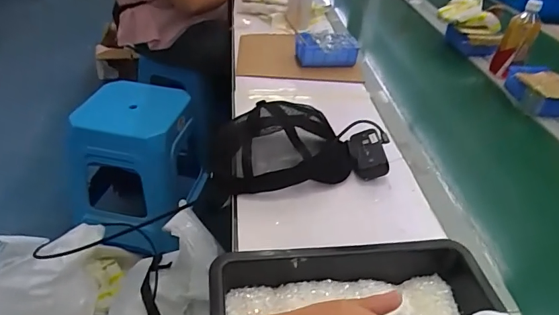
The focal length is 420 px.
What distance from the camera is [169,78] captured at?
157.4cm

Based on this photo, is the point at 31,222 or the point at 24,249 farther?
the point at 31,222

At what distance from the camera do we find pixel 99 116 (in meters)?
1.188

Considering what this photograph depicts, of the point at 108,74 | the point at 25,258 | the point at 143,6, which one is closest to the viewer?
the point at 25,258

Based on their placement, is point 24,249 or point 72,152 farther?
point 72,152

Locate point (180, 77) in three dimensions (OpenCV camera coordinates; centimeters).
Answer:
(-36.8, -29.7, 153.9)

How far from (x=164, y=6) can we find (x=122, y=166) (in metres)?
0.567

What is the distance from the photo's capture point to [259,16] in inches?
49.16

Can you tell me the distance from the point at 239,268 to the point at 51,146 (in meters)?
1.001

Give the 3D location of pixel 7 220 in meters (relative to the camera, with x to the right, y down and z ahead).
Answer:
(-0.786, 0.183, 1.201)

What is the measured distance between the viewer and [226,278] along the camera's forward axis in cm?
41.7

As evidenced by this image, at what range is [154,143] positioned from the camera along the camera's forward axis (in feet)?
3.922

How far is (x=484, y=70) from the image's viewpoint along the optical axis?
107.4 centimetres

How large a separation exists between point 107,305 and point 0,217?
39.8cm

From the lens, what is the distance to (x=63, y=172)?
1212 millimetres

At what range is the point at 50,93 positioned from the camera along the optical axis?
1165mm

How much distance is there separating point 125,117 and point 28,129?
266mm

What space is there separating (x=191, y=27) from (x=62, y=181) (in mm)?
634

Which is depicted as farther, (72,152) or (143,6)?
(143,6)

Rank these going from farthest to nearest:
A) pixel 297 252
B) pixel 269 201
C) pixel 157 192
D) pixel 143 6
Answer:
1. pixel 143 6
2. pixel 157 192
3. pixel 269 201
4. pixel 297 252

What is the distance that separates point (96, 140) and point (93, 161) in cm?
6.7

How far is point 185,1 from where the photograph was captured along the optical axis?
4.406 ft

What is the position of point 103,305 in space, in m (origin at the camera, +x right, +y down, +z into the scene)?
(-0.526, 0.441, 1.242)
